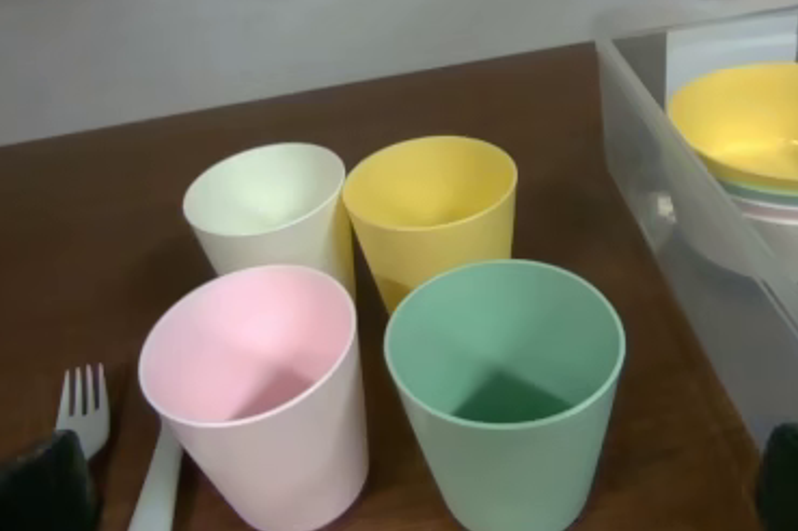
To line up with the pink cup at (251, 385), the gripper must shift left.
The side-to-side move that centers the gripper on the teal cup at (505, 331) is 1.1 inches to the right.
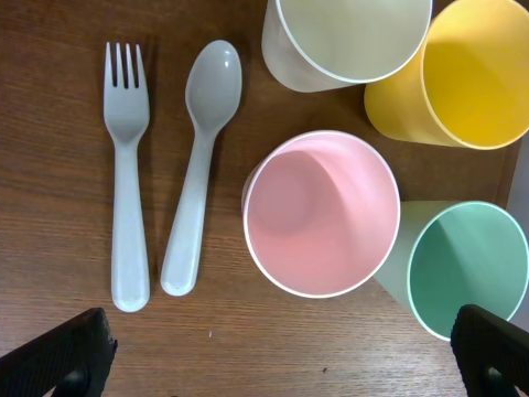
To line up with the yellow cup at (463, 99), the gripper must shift right.
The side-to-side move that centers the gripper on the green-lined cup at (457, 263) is 4.4 inches to the right.
